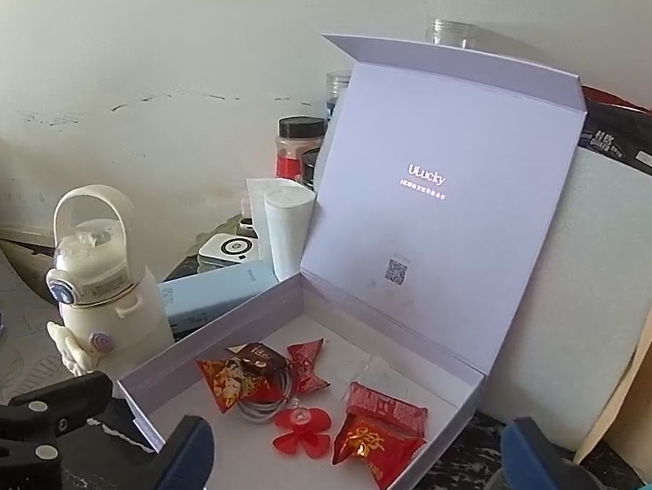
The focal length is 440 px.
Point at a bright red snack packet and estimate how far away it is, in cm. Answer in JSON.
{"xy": [368, 401], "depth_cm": 36.2}
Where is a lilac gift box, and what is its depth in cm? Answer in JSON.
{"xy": [451, 145], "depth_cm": 33.3}
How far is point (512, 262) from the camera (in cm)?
31.8
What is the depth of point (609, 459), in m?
0.34
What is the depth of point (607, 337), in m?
0.30
